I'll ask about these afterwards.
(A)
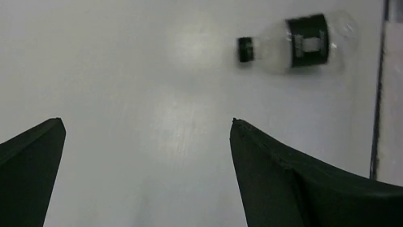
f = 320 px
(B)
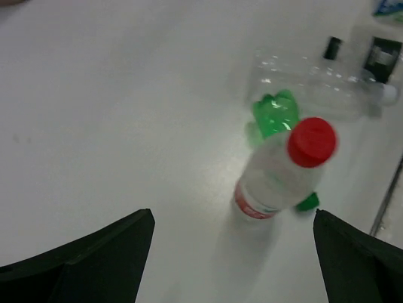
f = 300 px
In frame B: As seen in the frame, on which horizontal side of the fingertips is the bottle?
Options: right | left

right

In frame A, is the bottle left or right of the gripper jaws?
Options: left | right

right

